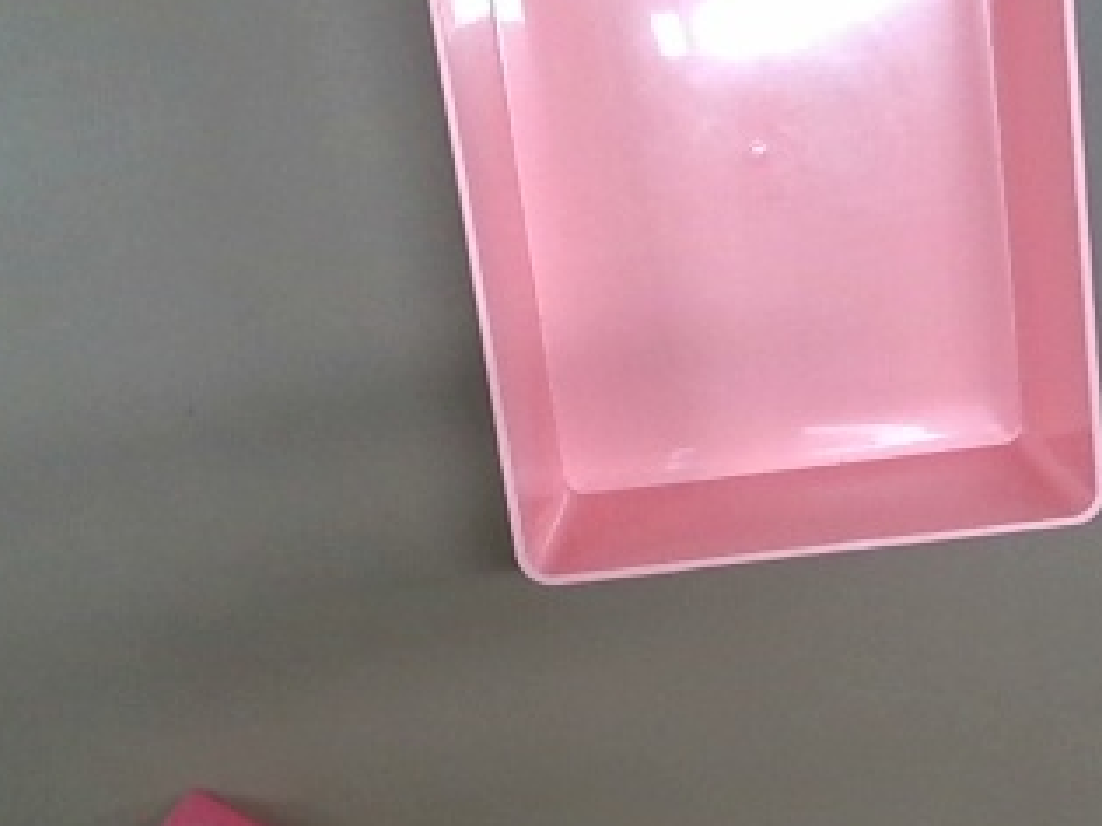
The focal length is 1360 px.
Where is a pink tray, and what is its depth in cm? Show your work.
Pixel: (1068, 127)
Endpoints: (459, 189), (1078, 94)
Size in pixels = √((1078 - 459)² + (189 - 94)²) = 626 px
True size ≈ 24.5 cm
Depth = focal length · true size / size in pixels = 1360 · 24.5 / 626 = 53.2 cm
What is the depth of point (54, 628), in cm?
68.9
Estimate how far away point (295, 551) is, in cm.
67.3
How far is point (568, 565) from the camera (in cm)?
57.5
